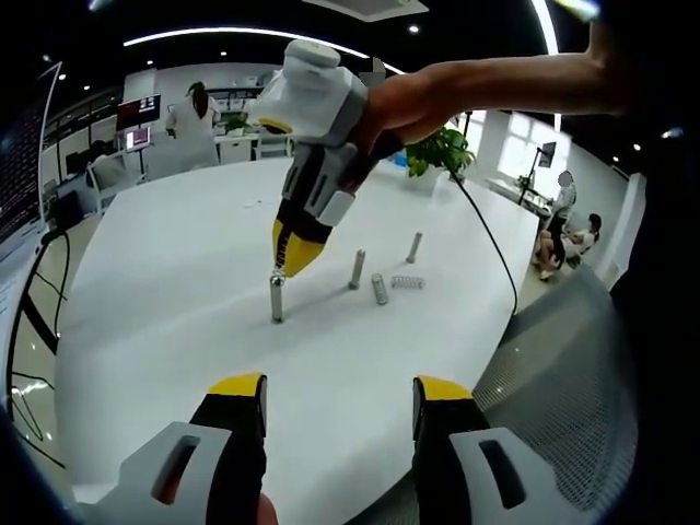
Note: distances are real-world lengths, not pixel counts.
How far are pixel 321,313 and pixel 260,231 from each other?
About 0.238 m.
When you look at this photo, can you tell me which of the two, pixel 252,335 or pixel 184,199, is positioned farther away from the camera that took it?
Pixel 184,199.
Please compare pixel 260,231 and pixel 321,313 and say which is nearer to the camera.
Pixel 321,313.
